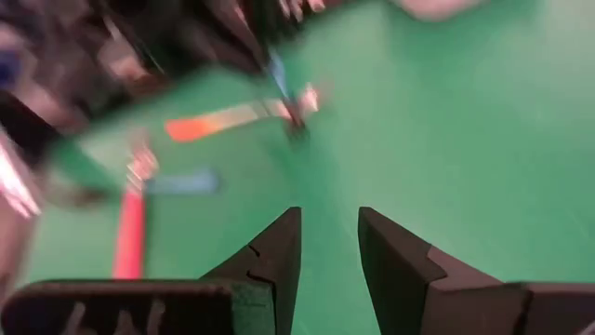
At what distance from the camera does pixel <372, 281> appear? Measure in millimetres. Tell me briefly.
The camera is 89 mm from pixel <372, 281>.
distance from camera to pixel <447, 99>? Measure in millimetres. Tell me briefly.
That's 278 mm.
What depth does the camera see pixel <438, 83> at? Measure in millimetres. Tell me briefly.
Roughly 294 mm.
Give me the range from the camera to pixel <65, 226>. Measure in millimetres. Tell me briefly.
312 mm, roughly.
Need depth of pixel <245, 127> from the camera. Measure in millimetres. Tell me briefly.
Close to 330 mm.
